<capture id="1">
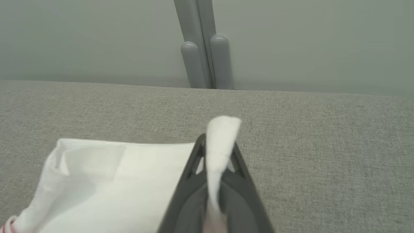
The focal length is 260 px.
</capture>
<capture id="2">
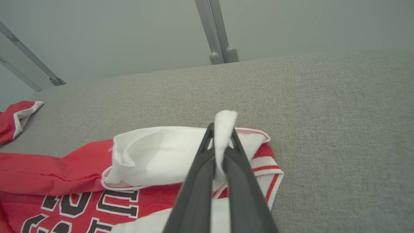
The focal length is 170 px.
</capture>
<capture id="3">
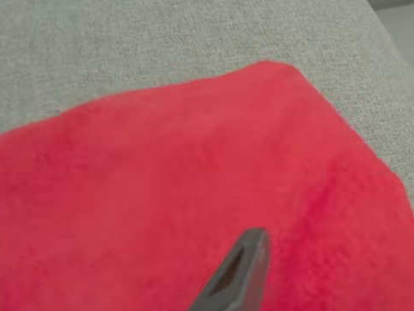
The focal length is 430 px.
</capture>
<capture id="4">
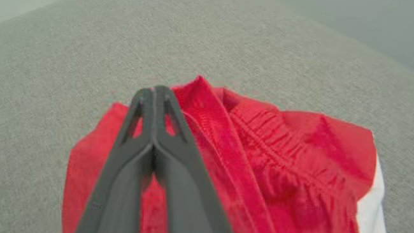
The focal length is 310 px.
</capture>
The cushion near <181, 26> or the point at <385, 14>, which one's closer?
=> the cushion near <181, 26>
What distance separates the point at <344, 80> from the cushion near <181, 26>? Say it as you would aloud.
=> eighteen centimetres
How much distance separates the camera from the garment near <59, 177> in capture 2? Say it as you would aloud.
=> twenty centimetres
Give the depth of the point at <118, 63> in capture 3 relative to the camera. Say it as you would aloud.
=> twenty-three centimetres
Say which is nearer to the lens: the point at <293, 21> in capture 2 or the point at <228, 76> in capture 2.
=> the point at <228, 76> in capture 2
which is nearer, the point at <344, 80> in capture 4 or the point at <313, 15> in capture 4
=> the point at <344, 80> in capture 4
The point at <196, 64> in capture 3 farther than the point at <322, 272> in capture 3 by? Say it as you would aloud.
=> ten centimetres
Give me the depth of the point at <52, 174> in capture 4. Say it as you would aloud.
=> twenty-five centimetres
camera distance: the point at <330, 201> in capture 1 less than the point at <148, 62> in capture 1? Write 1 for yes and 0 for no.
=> 1
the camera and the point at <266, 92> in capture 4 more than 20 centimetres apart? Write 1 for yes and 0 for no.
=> 1
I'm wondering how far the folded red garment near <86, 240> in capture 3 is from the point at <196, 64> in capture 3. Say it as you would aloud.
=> twelve centimetres
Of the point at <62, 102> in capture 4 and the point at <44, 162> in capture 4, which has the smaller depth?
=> the point at <44, 162> in capture 4
